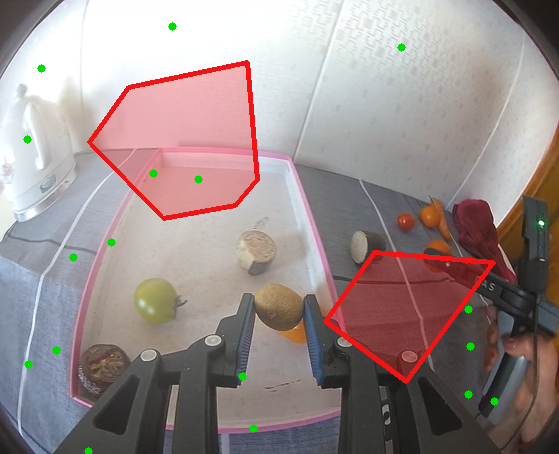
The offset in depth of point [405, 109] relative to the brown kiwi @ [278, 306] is 5.5 in.
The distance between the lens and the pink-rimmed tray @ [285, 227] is 9.2 in.
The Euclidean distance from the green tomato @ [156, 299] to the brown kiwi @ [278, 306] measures 3.3 in.
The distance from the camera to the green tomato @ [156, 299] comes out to 4.8 in.
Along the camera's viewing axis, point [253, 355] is 5.5 in out.
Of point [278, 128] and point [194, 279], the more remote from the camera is point [278, 128].
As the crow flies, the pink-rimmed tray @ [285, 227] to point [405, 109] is 10.8 in.
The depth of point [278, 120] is 10.9 in.
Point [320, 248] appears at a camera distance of 7.3 in.
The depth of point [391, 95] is 9.1 in.
